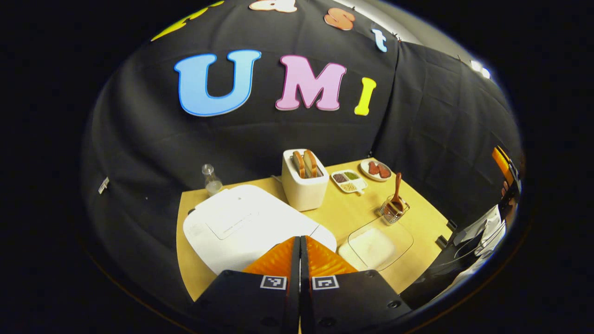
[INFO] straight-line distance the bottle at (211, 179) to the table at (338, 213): 48.0 centimetres
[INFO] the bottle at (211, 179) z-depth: 41.9 centimetres
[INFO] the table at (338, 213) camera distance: 54.5 centimetres
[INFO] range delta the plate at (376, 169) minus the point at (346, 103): 13.5 centimetres
